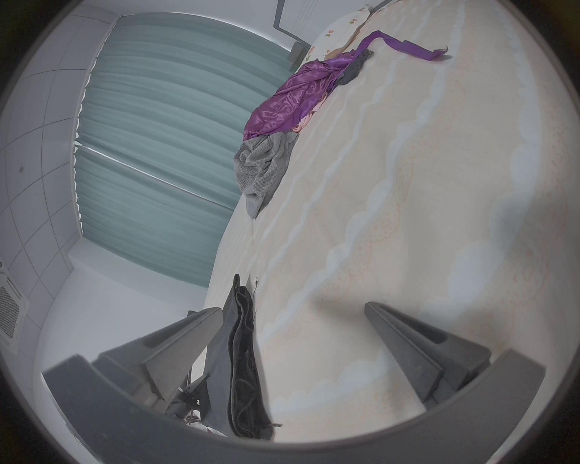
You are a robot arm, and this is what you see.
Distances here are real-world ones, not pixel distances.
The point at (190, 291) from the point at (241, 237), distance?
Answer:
245.9 centimeters.
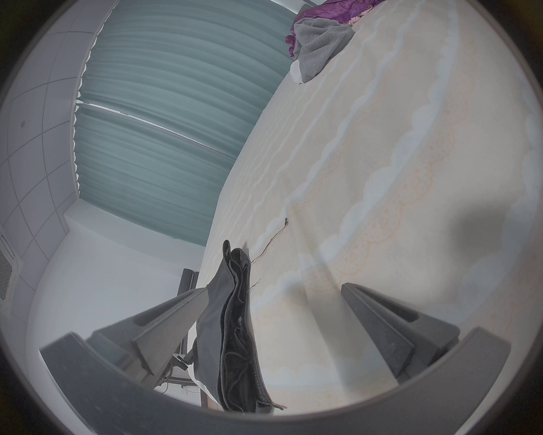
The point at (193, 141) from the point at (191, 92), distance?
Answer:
50.7 centimeters.
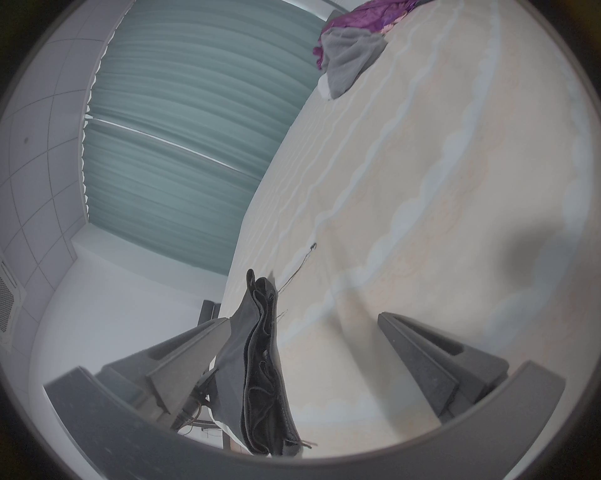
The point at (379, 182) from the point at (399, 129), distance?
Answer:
5.3 centimeters.
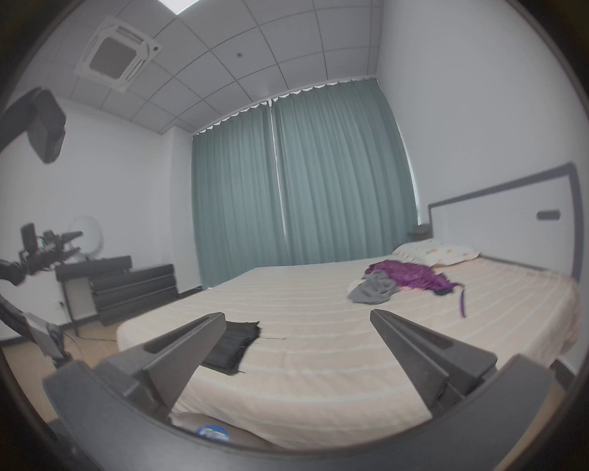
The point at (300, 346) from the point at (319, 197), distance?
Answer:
173.0 centimeters.
